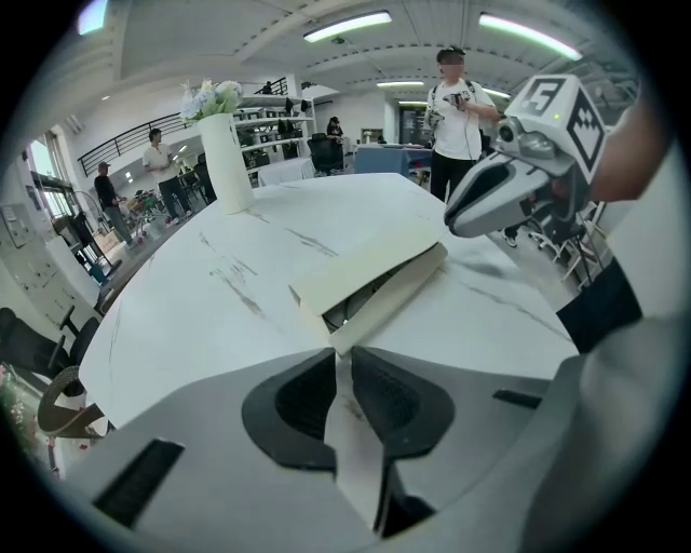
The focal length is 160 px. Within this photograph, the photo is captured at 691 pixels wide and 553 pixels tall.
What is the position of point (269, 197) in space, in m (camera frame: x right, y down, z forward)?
(-0.214, -0.215, 0.418)

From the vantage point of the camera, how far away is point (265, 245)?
0.230 m

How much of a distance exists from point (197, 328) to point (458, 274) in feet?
0.944

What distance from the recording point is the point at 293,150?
324.5 centimetres

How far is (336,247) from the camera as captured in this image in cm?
21.2

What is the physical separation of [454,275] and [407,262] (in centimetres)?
6.4

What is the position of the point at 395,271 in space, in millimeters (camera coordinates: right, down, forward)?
(47, 0, 144)

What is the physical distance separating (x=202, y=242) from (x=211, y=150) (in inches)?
8.52

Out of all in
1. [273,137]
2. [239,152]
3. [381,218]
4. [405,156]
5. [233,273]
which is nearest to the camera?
[233,273]

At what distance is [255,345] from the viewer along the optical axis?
120 millimetres

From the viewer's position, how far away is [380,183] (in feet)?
1.430

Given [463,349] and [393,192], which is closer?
[463,349]

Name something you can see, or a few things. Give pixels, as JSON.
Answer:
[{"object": "lid", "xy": [356, 260]}]

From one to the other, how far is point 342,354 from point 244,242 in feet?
0.773

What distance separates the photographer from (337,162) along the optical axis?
324.1 centimetres

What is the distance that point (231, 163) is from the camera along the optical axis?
294 mm

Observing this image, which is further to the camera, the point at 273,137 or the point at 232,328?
the point at 273,137

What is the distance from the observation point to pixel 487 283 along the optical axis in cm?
14.6
